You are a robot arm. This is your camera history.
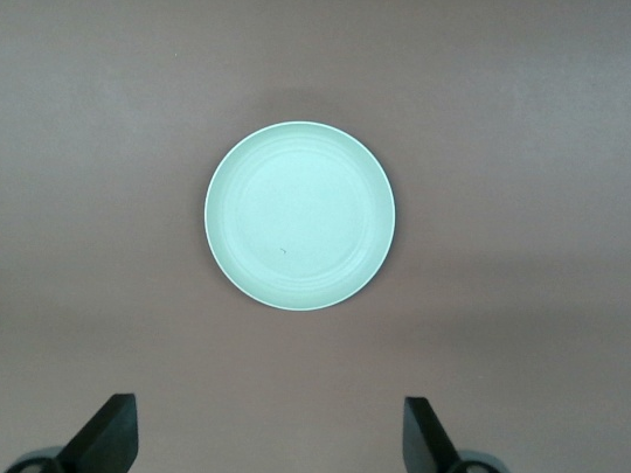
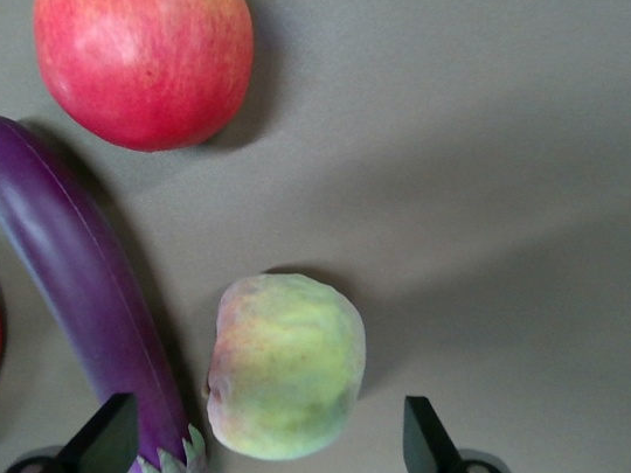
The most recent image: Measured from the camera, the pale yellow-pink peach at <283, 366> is 17 cm away.
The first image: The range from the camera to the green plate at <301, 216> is 55 cm.
